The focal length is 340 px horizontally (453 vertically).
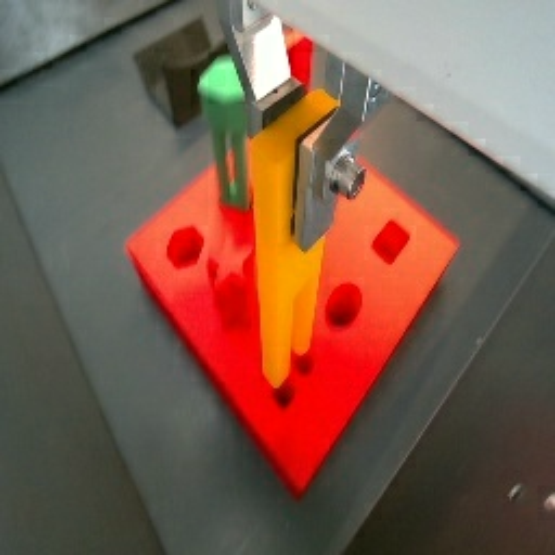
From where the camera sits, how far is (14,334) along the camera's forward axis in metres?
0.294

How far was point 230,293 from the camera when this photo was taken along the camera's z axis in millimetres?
258

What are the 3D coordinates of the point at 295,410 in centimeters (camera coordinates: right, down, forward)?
(1.9, 7.5, 26.0)

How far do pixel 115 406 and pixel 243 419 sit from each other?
126 millimetres

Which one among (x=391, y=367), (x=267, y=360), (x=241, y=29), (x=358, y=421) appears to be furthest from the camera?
(x=391, y=367)

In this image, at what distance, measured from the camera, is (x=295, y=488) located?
245mm

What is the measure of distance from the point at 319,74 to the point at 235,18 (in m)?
0.460

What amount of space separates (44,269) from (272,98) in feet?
1.180

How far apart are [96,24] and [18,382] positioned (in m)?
0.471

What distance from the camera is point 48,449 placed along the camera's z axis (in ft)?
0.830

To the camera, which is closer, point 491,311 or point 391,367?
point 391,367

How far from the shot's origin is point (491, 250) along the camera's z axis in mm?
383

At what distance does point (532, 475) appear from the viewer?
0.179 m

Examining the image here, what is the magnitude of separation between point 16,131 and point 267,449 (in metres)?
0.480

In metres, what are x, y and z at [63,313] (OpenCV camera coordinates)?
(-0.215, 0.026, 0.350)

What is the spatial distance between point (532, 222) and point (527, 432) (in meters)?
0.278

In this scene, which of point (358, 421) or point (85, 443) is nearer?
point (85, 443)

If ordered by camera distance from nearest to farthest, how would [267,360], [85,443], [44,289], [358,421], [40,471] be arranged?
[267,360] < [40,471] < [85,443] < [358,421] < [44,289]

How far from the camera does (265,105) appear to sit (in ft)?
0.382

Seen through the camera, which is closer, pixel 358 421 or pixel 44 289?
pixel 358 421

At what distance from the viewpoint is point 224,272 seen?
0.818ft

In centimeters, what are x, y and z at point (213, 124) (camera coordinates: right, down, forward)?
(-4.7, -9.5, 27.7)

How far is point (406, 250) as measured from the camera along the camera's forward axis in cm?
32.2
